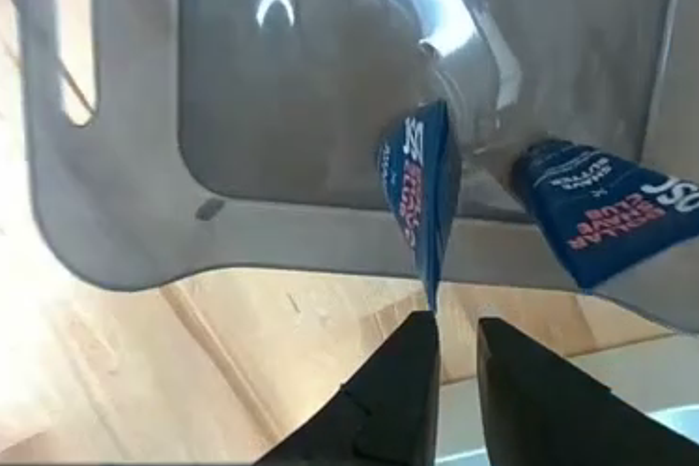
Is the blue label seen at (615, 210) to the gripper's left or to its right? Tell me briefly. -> Right, as far as I can tell.
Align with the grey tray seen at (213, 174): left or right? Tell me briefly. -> left
